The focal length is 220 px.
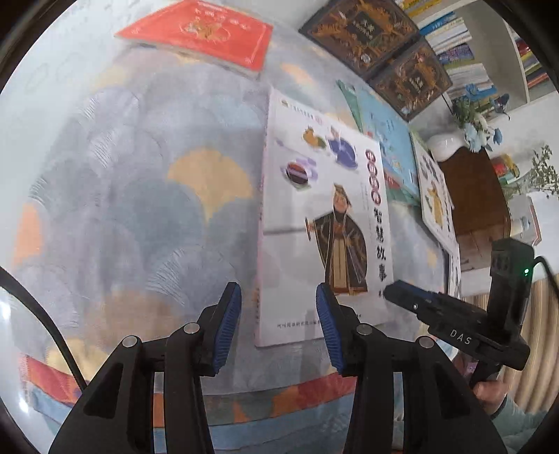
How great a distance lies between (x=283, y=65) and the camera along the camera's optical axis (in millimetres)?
211

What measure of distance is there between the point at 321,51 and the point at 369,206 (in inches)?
15.04

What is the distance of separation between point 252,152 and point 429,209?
12.29 inches

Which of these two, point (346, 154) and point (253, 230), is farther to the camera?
point (346, 154)

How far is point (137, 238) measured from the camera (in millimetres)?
93

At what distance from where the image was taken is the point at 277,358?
4.60 inches

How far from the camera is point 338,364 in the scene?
0.066 m

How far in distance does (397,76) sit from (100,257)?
0.656 meters

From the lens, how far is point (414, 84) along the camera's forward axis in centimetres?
39.2

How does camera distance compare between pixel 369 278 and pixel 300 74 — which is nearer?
pixel 369 278

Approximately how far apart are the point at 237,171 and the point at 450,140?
2.498 ft

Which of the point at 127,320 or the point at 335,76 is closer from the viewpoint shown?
the point at 127,320

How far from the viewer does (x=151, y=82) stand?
0.112 metres

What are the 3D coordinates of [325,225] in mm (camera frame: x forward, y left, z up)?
(168, -38, 6)

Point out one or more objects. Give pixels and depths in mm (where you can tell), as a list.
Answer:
- white book [324, 223]: 169 mm
- bookshelf [464, 45]
- white vase [445, 147]: 518 mm
- tabletop [139, 182]: 99 mm

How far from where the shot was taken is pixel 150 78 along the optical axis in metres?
0.112

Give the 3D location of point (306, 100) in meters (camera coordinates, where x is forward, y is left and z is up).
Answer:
(0.209, -0.033, 0.150)

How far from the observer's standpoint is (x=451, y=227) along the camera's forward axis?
363mm
